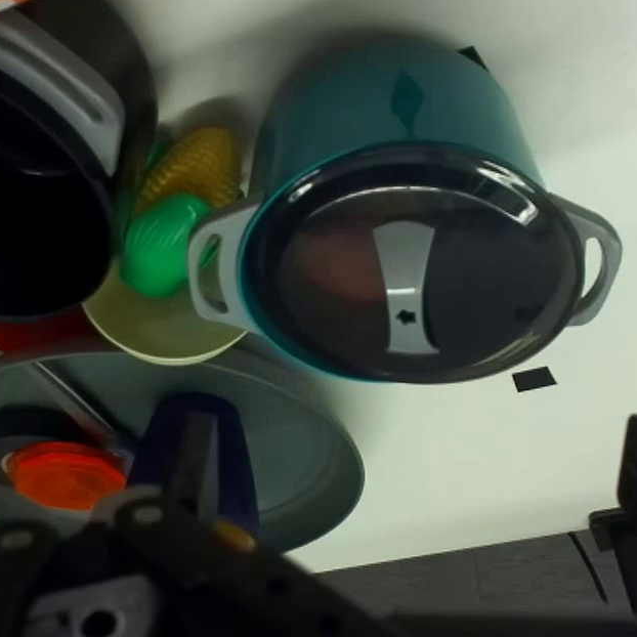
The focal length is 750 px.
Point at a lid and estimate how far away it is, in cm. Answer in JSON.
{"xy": [414, 266], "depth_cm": 24.1}
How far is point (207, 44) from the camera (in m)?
0.29
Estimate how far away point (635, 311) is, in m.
0.39
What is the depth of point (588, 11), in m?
0.28
